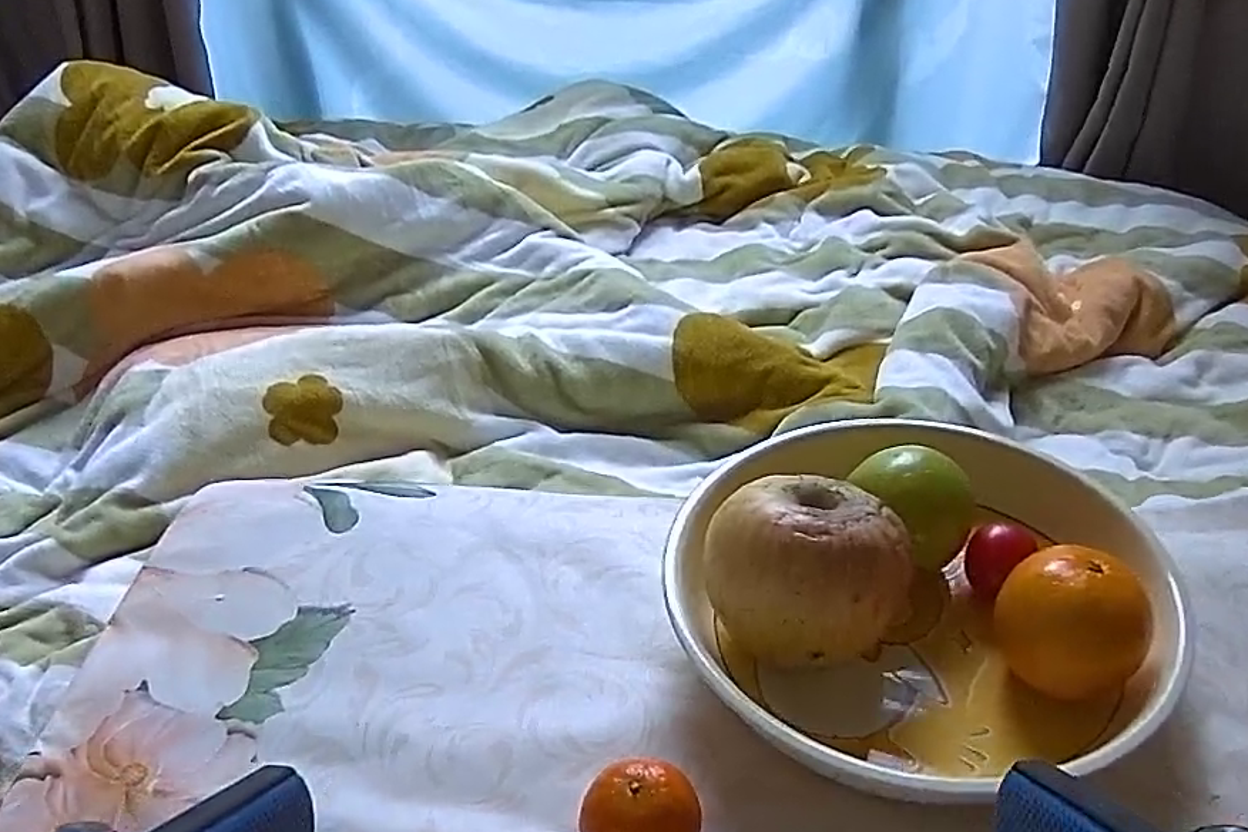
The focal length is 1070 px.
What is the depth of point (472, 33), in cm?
144.6
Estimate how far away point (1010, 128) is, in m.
1.491
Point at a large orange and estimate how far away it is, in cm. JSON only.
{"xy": [1073, 619], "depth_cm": 33.6}
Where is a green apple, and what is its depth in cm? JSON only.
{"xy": [918, 499], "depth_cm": 38.3}
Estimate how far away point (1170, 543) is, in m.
0.439
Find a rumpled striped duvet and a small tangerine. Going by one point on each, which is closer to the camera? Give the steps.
Rumpled striped duvet: pixel (509, 307), depth ≈ 91.5 cm
Small tangerine: pixel (640, 815), depth ≈ 30.1 cm
Depths: 30.1 < 91.5
Answer: small tangerine
